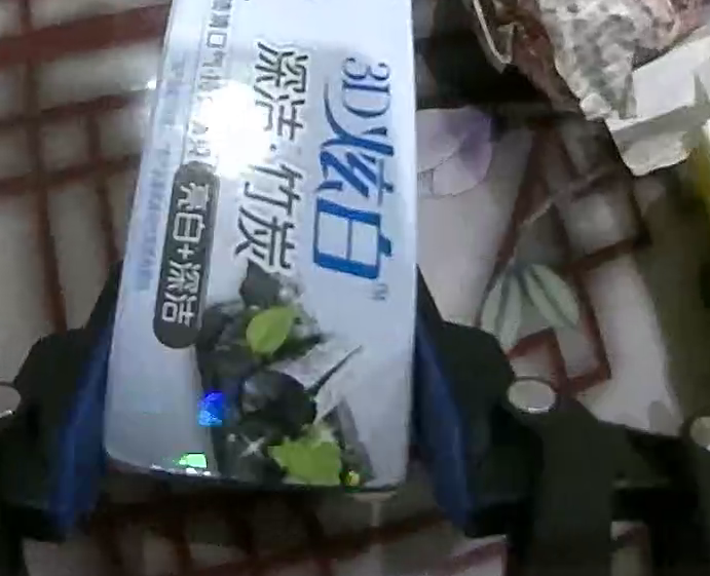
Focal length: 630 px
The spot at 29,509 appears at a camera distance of 6.8 cm.
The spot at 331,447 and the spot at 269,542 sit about 4.8 cm from each other.
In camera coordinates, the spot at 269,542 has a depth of 12.9 cm.
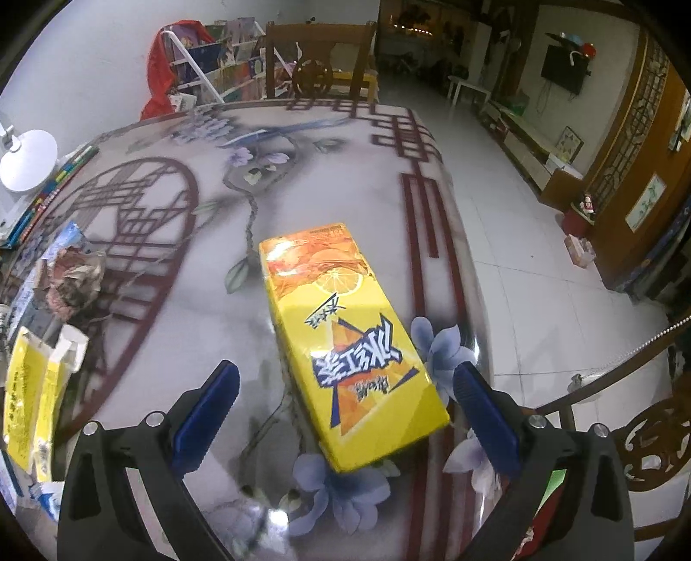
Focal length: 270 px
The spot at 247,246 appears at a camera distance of 19.7 cm.
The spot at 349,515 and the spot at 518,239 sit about 172.3 cm from each other.
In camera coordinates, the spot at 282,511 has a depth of 9.6 cm.
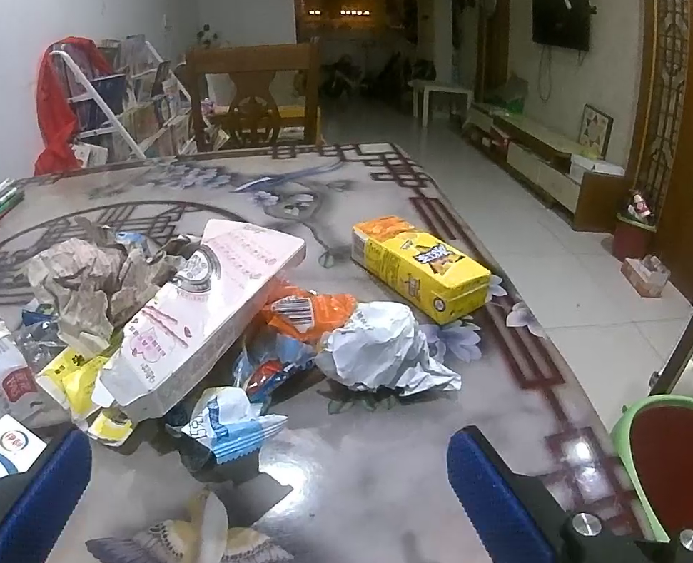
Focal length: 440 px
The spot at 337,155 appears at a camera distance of 74.5 cm.
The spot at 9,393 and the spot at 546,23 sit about 366.0 cm from each other.
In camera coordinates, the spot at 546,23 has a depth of 267.5 cm.
